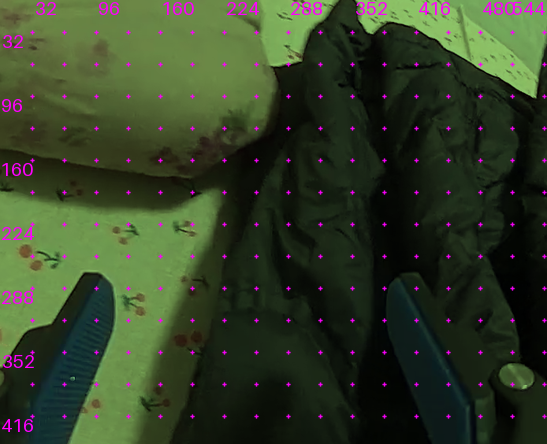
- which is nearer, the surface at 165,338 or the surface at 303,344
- the surface at 303,344
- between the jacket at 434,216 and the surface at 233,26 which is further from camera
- the surface at 233,26
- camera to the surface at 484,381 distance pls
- approx. 0.079 meters
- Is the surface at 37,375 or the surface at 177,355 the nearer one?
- the surface at 37,375
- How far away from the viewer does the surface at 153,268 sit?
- approx. 0.234 meters
